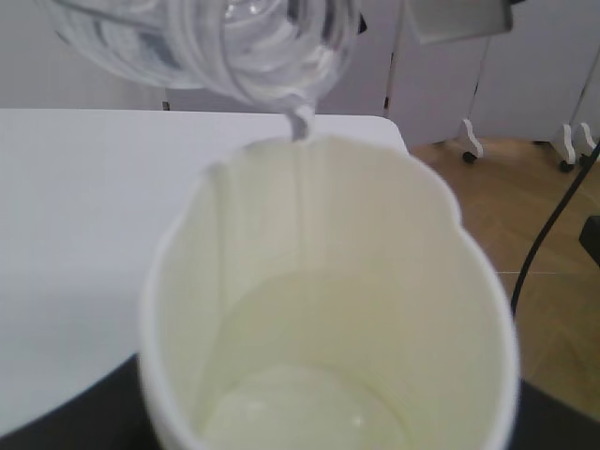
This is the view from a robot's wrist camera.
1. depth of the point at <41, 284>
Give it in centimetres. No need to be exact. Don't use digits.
Thirty-one centimetres
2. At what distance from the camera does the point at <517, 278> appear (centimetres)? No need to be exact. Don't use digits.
One hundred thirty-six centimetres
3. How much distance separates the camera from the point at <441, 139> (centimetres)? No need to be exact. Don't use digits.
One hundred ninety-five centimetres
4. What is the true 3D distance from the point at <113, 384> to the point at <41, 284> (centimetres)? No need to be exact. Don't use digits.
Twenty-seven centimetres
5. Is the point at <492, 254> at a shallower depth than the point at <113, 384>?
No
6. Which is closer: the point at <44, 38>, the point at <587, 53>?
The point at <44, 38>
